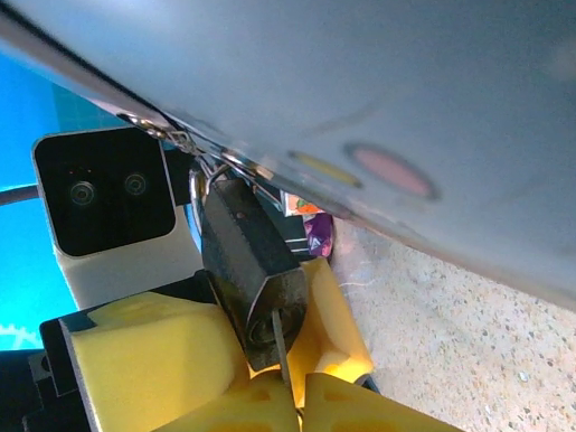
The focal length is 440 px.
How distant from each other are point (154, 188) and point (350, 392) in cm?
11.1

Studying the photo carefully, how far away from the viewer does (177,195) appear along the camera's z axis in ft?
0.545

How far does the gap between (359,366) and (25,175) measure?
2.536 feet

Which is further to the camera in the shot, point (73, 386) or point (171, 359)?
point (73, 386)

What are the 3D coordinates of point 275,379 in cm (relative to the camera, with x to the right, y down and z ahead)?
(-0.2, 3.2, 8.4)

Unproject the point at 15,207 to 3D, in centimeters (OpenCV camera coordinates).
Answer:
(-45.2, -1.4, 73.0)

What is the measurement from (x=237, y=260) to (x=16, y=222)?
77.9cm

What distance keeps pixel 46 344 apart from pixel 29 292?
0.722 metres

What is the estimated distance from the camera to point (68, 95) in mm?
720

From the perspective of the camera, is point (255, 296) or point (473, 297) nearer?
point (255, 296)

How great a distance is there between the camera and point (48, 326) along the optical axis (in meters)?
0.140

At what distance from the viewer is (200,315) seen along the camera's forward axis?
0.269 feet

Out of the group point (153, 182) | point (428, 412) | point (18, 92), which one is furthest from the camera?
point (18, 92)

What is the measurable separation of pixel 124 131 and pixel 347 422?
127mm

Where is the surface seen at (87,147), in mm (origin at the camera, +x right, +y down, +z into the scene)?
(-68, -23, 149)

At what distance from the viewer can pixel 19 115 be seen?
2.338 feet

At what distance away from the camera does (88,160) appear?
0.490 ft

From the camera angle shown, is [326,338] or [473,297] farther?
[473,297]

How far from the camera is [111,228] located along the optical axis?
0.500 feet

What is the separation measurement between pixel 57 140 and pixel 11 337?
77.4 centimetres

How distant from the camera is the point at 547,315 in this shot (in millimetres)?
153

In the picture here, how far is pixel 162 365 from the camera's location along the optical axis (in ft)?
0.272

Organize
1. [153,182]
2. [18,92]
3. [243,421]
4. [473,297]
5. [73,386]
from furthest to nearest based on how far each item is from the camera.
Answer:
[18,92], [473,297], [153,182], [73,386], [243,421]
